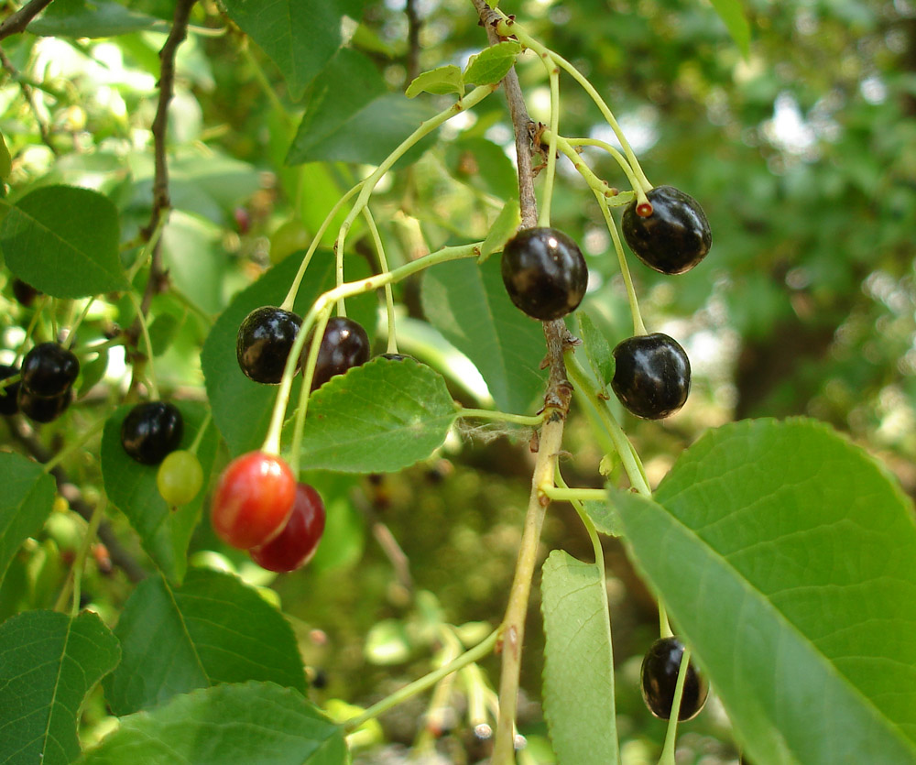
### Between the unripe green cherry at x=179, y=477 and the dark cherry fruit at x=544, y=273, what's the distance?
~5.8 cm.

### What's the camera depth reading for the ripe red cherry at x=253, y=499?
~9.9 cm.

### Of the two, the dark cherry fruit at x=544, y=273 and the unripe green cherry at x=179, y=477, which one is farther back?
The unripe green cherry.

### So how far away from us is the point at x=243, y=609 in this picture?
~15.3 cm.

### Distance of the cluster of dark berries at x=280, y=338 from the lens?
~12.5 cm.

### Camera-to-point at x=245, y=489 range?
~9.9 cm.

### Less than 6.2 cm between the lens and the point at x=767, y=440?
No.

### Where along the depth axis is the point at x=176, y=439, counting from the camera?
~15.4 cm.

